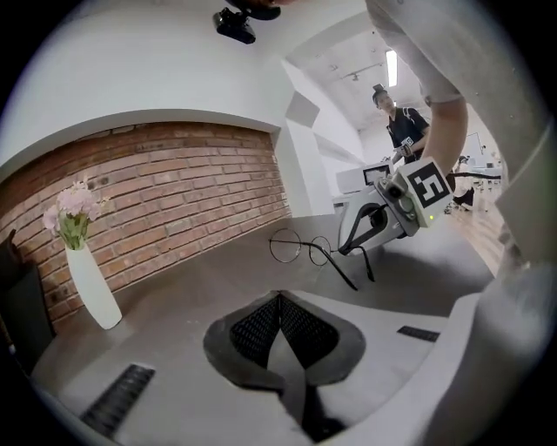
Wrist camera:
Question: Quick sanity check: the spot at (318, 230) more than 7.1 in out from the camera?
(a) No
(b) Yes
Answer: b

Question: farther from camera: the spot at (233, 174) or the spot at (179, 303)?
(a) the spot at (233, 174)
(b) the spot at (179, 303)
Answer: a

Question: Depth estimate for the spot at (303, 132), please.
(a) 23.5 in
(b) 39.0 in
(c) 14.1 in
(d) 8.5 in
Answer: b

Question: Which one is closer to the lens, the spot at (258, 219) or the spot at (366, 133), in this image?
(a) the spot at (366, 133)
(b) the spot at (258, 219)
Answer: b

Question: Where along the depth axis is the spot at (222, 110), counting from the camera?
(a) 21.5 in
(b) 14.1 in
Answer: a

